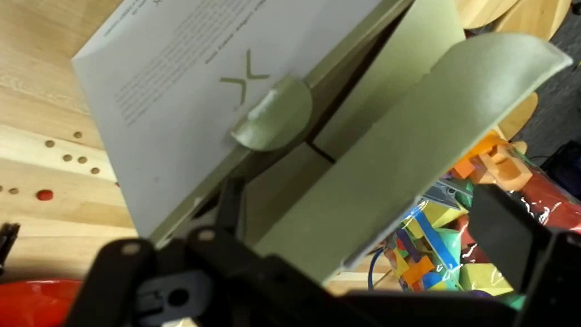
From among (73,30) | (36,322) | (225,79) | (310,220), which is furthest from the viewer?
(36,322)

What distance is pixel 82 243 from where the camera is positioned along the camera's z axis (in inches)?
14.89

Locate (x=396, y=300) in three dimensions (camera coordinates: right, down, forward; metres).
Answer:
(0.024, 0.031, 0.095)

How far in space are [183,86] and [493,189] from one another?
13.2cm

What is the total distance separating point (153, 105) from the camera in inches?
7.38

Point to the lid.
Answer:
[402,139]

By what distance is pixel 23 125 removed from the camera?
0.269 m

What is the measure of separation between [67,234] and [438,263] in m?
0.483

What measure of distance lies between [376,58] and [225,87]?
6.2cm

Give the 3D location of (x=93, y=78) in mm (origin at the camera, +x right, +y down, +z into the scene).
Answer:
(-108, -47, 223)

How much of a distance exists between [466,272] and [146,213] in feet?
1.821

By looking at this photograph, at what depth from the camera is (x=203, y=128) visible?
16.8 cm

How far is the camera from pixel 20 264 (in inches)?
13.99

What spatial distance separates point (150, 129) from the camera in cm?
18.3

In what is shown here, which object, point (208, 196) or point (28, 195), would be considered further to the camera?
point (28, 195)

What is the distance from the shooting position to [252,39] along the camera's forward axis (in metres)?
0.171

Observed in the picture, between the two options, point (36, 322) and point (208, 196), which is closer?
point (208, 196)

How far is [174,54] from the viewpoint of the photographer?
19.2 centimetres
